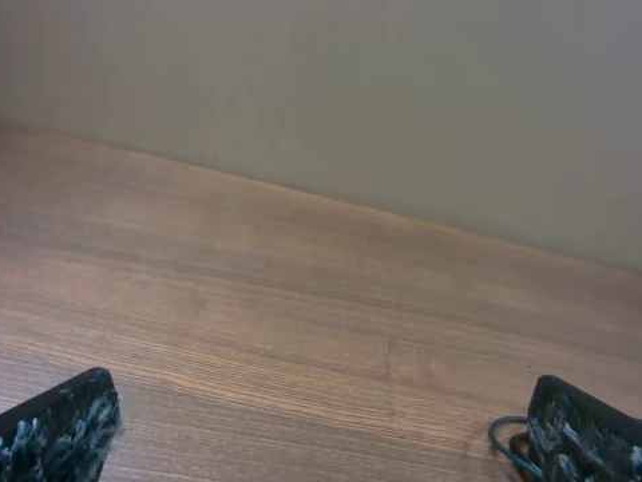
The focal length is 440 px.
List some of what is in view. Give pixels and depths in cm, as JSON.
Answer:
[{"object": "plain beige wall", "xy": [435, 107], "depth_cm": 57.0}]

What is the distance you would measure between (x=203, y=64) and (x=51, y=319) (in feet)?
1.241

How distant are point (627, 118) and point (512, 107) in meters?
0.154

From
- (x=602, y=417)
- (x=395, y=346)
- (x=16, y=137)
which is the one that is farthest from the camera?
(x=16, y=137)

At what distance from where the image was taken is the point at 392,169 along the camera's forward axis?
613mm

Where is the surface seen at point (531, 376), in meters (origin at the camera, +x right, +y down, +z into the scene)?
(0.191, 0.123, 0.387)

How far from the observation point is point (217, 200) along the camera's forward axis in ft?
1.778

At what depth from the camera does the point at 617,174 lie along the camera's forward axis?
59.5 centimetres

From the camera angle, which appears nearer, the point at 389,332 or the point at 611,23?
the point at 389,332

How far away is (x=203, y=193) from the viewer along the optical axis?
1.797 ft

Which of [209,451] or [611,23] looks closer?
[209,451]

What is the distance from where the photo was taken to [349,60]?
549 millimetres

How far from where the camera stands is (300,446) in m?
0.276

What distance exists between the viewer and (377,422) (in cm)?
30.6

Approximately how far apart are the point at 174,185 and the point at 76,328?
267 millimetres

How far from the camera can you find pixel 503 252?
0.605m

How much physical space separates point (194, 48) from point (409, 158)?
31.8 cm

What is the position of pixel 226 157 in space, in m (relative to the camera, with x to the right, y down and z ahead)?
(-0.134, -0.119, 0.619)
